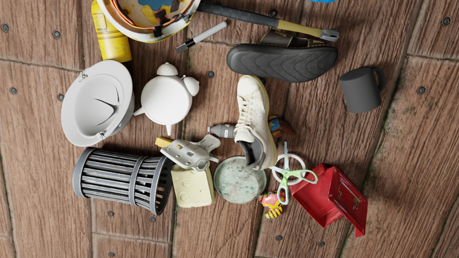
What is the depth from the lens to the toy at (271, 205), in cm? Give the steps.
Opposite edges: (273, 190), (272, 218)
Real span parallel to the image plane ≈ 8.0 cm
Span in pixels = sqrt((273 - 272)^2 + (218 - 190)^2) = 28 px
Focal length ≈ 330 px
Distance = focal length * real span / span in pixels = 330 * 8.0 / 28 = 94.3 cm
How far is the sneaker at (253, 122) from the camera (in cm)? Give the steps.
Opposite edges: (244, 74), (259, 170)
Real span parallel to the image plane ≈ 23.7 cm
Span in pixels = sqrt((259 - 244)^2 + (170 - 74)^2) = 97 px
Distance = focal length * real span / span in pixels = 330 * 23.7 / 97 = 80.6 cm
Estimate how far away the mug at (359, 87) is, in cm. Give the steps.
Opposite edges: (362, 67), (362, 112)
Real span parallel to the image plane ≈ 11.2 cm
Span in pixels = 112 - 67 = 45 px
Distance = focal length * real span / span in pixels = 330 * 11.2 / 45 = 82.1 cm
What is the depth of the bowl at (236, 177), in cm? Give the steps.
Opposite edges: (213, 179), (266, 179)
Real span parallel to the image plane ≈ 15.3 cm
Span in pixels = 266 - 213 = 53 px
Distance = focal length * real span / span in pixels = 330 * 15.3 / 53 = 95.3 cm
